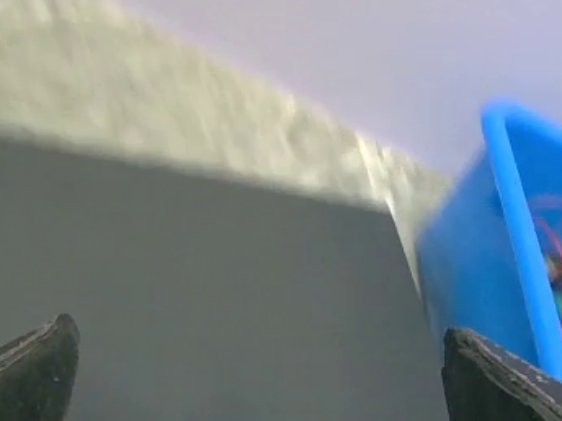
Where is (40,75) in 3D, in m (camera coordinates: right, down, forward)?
(-0.162, -0.090, 0.437)

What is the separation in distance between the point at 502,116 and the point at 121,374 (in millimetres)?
314

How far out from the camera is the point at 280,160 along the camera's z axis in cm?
50.6

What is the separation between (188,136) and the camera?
0.471m

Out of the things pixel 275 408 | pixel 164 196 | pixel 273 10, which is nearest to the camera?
pixel 275 408

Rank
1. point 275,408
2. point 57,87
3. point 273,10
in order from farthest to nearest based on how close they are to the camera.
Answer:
point 273,10 → point 57,87 → point 275,408

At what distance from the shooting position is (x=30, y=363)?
121 mm

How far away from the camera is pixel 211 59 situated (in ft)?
1.777

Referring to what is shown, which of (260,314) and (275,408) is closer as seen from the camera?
(275,408)

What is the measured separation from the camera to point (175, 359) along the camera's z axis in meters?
0.306

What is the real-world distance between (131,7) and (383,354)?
0.343 m

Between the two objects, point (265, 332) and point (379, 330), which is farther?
point (379, 330)

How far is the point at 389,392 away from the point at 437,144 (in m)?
0.296

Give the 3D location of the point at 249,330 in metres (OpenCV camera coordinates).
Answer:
(-0.017, 0.064, 0.337)

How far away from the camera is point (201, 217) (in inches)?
14.55

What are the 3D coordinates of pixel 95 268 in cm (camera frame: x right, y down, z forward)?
(-9.2, 2.9, 31.6)

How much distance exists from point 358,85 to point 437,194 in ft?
0.399

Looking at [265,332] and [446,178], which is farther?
[446,178]

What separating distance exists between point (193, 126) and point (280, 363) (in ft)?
0.703

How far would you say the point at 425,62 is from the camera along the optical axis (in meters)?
0.534

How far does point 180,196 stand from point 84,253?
73mm

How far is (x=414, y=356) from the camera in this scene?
384mm

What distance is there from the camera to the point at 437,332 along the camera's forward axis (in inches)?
17.77
